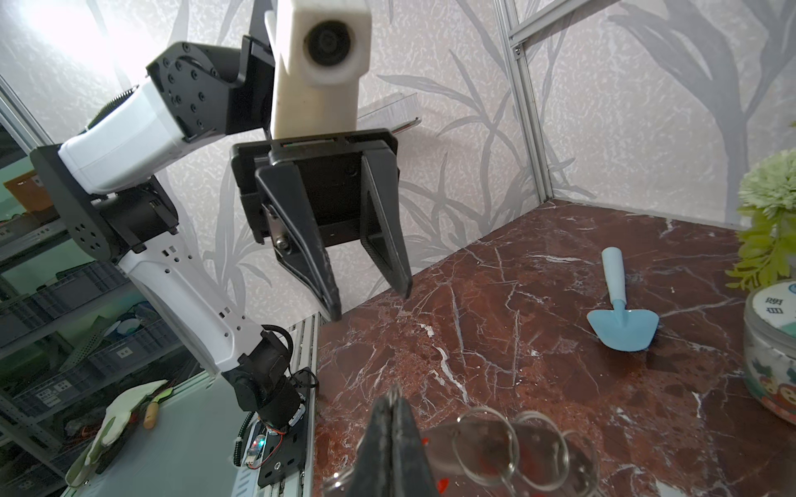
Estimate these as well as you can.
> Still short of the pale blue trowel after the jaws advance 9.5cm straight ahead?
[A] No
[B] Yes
[B]
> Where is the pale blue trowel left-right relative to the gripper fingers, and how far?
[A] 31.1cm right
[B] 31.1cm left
[A]
